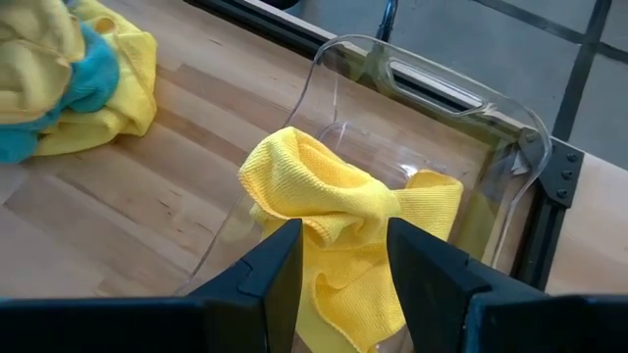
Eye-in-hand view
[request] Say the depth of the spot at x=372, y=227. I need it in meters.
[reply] I'd say 0.217 m.
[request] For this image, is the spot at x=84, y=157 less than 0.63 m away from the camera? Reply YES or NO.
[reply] YES
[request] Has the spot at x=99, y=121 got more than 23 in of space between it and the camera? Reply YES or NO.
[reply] NO
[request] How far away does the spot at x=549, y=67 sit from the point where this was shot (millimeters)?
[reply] 1383 mm from the camera.
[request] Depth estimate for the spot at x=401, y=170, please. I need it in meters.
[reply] Roughly 0.311 m from the viewpoint.
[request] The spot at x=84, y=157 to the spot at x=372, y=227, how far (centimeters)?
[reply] Looks like 27.7 cm.
